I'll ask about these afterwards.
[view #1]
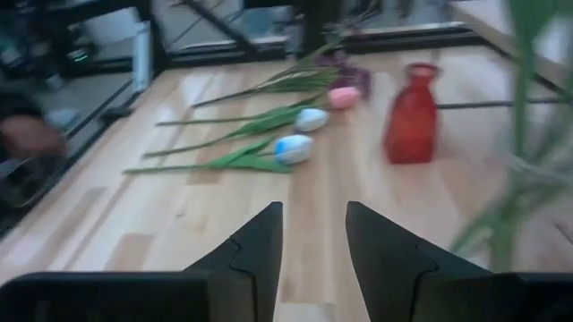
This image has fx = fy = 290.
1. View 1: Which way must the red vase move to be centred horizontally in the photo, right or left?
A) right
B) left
B
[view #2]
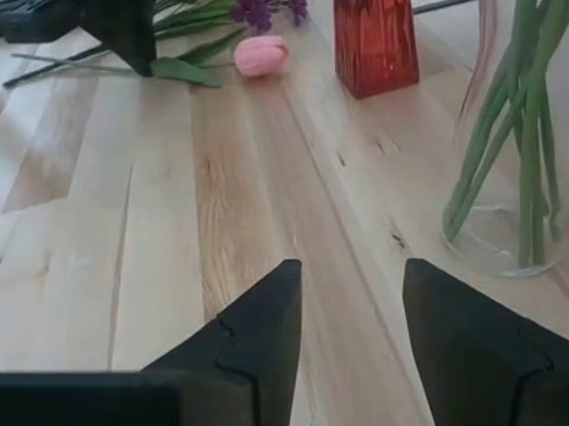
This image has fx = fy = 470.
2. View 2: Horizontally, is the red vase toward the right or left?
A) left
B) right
B
